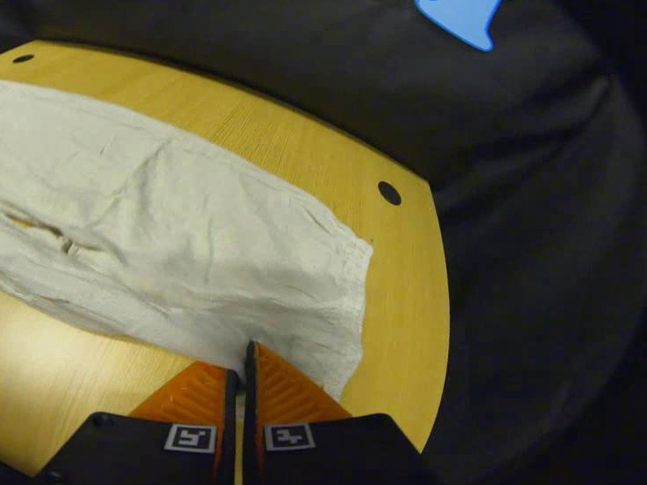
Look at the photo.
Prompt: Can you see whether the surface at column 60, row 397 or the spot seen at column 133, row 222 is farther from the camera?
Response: The spot seen at column 133, row 222

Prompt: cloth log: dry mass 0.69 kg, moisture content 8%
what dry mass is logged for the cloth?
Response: 0.69 kg

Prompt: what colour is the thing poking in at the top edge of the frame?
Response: It's bright blue.

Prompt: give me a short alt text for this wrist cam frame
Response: Gripper over pale fabric on a wooden tabletop

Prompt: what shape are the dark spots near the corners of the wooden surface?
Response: round, like ovals from this angle

